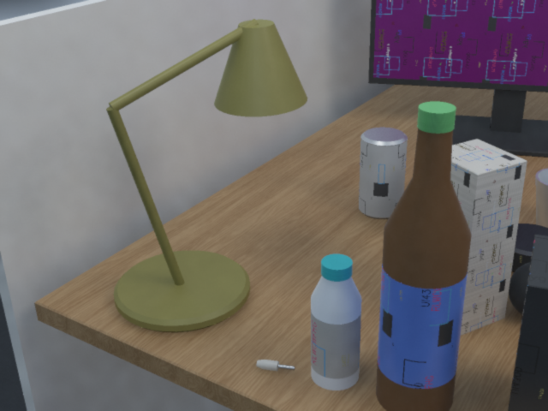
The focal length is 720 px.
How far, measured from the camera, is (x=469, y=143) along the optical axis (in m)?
0.794

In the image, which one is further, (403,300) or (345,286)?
(345,286)

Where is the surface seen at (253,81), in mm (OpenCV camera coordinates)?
(-22, -137, 799)

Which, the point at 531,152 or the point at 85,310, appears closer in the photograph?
the point at 85,310

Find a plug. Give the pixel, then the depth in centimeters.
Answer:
(272, 365), 75.8 centimeters

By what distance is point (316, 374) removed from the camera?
73.7cm

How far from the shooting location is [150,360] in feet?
2.624

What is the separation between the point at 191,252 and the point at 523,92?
71.0cm

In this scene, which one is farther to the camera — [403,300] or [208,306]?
[208,306]

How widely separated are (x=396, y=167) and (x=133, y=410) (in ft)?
1.875

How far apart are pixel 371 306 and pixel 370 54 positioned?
2.032 ft

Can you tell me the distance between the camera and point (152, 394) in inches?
47.19

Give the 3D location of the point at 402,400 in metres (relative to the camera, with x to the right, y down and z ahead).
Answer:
(0.121, 0.184, 0.685)

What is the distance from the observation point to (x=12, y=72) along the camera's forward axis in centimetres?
82.6

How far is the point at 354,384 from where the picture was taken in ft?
2.426

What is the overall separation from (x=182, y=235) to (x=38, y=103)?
0.915ft

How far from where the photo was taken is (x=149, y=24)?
993 mm

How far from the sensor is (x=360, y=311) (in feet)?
2.320

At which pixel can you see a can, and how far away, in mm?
(382, 171), 1025 mm
